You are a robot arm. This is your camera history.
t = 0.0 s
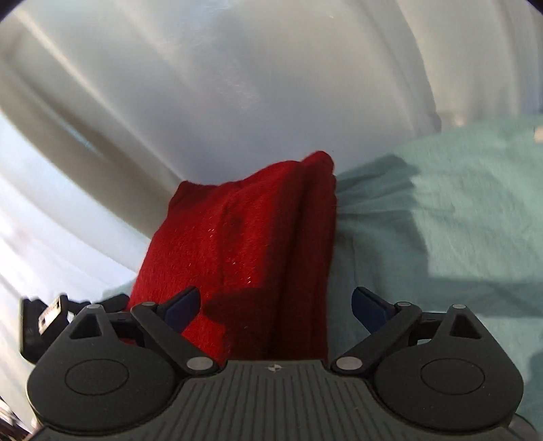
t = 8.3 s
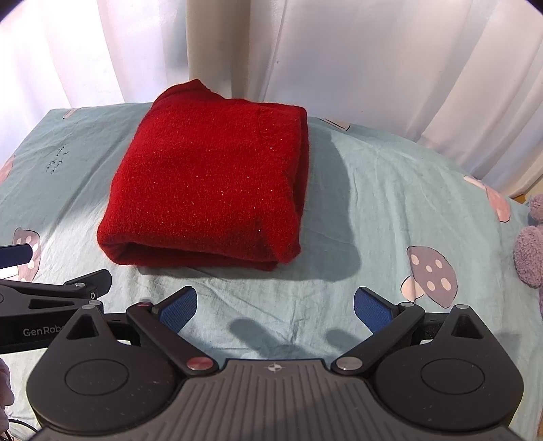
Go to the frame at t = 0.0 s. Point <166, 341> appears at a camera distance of 6.5 centimetres.
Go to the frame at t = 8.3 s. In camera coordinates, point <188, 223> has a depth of 21.1 centimetres.
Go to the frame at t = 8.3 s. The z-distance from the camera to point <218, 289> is 25.9 centimetres.
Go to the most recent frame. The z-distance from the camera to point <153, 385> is 4.5 centimetres.
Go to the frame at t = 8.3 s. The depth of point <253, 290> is 26.2 centimetres.
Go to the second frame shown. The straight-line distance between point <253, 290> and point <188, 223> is 10.0 centimetres.
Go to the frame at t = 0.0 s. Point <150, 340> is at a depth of 6.7 centimetres.
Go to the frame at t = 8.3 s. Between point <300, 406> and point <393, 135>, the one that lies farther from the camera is point <393, 135>.
